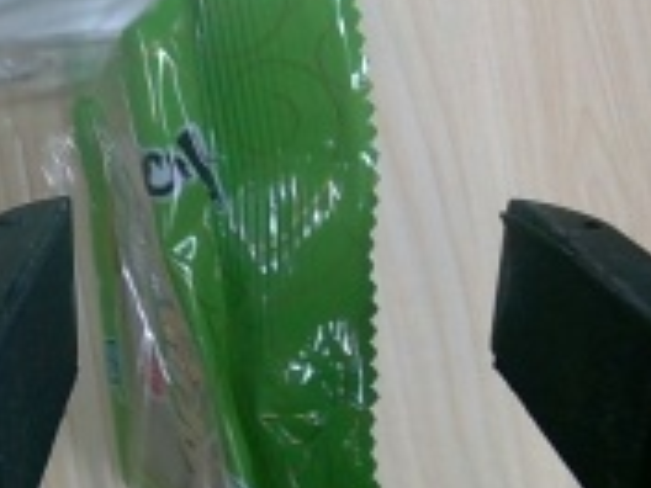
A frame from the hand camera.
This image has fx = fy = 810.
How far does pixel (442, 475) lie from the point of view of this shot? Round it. 29 cm
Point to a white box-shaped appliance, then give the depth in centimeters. I can't spot any white box-shaped appliance.
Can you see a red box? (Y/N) N
